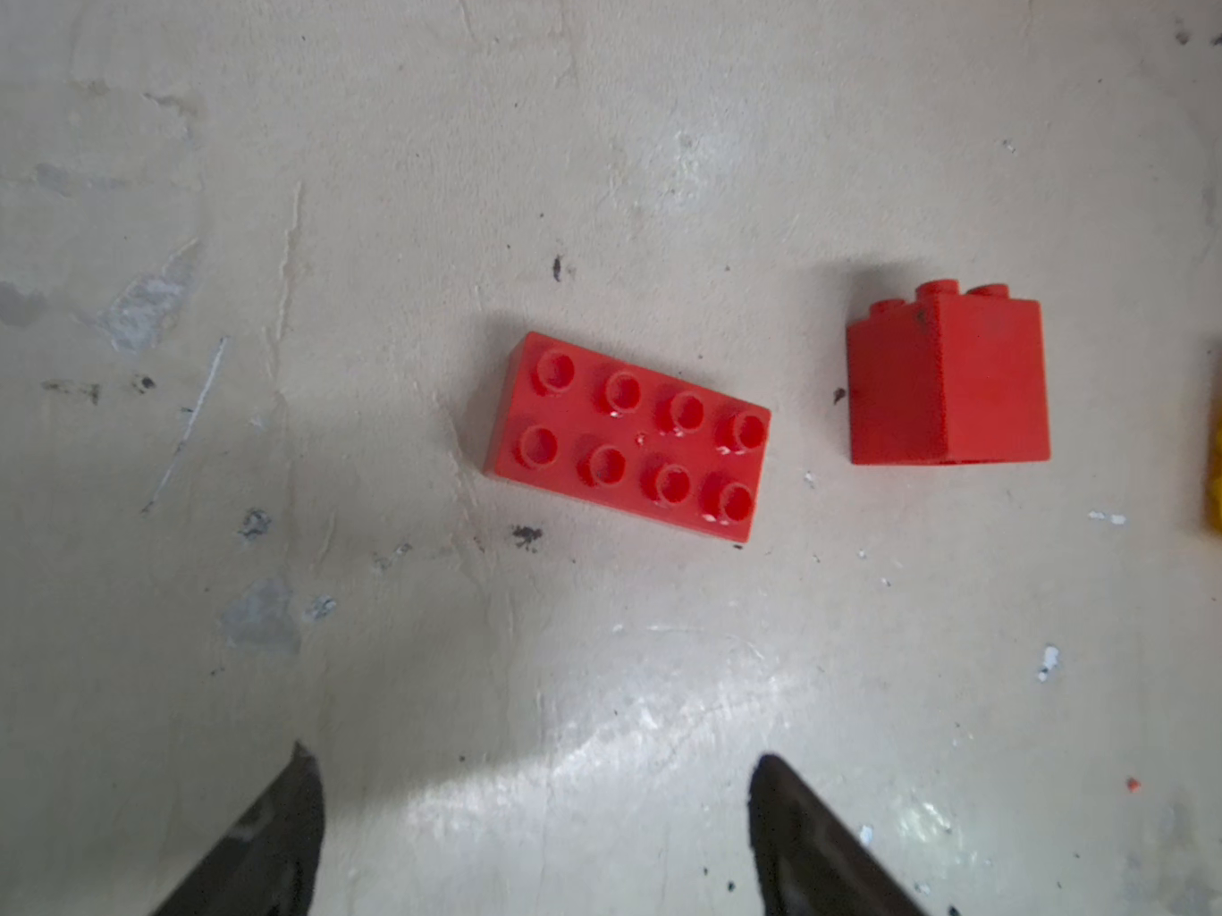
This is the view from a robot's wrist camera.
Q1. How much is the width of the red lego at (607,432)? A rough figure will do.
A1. 31 mm

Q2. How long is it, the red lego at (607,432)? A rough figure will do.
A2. 65 mm

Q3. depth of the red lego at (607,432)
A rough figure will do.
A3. 139 mm

